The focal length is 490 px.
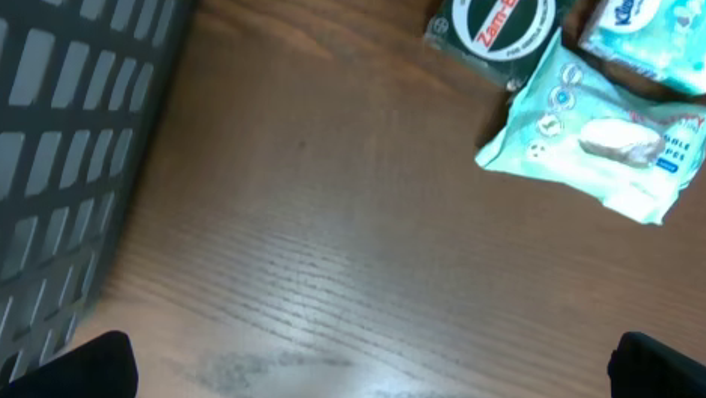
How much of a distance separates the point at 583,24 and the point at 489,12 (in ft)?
0.210

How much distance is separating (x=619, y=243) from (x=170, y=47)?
0.950 feet

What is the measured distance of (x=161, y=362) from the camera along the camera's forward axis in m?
0.328

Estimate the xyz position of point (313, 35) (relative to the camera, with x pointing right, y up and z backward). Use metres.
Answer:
(-0.024, 0.100, -0.297)

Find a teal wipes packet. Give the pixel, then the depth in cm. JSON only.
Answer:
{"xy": [605, 143], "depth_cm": 26.7}

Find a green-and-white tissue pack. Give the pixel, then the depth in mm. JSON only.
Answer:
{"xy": [667, 15], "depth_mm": 251}

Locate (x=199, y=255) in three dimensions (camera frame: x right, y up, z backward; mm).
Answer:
(-98, -36, -318)

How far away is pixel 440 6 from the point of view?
288 mm

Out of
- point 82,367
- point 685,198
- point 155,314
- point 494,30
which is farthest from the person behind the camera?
point 155,314

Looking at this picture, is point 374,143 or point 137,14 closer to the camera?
point 137,14

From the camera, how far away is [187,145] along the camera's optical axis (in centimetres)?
31.1

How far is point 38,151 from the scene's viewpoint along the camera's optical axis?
0.186m

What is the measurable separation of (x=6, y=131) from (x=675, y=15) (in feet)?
1.012

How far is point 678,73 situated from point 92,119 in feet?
0.967

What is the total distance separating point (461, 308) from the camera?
306 mm

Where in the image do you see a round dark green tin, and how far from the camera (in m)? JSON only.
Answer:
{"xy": [503, 9], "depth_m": 0.262}

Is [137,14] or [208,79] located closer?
[137,14]

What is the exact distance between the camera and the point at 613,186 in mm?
268

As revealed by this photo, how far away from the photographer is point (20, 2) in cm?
14.9

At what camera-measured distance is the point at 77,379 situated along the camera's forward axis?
0.082 m
